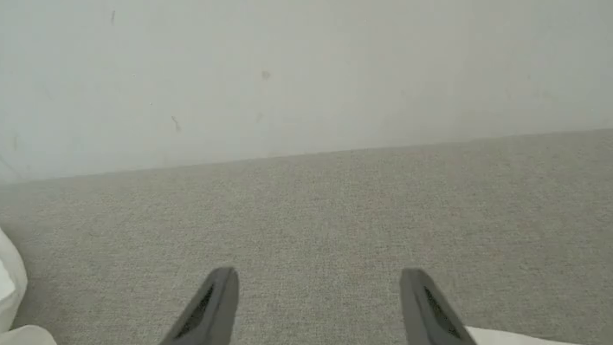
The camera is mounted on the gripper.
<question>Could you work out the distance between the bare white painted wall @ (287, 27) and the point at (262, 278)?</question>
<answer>approx. 305 millimetres</answer>
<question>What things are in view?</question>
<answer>gray textured surface, pale wall, dark gripper fingers, white objects at the edges</answer>
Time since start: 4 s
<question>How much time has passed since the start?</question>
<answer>4 seconds have passed since the start.</answer>
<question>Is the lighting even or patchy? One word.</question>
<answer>Even</answer>
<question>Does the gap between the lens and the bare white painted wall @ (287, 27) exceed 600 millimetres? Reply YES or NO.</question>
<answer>NO</answer>
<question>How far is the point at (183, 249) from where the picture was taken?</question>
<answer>approx. 281 millimetres</answer>
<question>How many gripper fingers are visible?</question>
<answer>There are two gripper fingers visible.</answer>
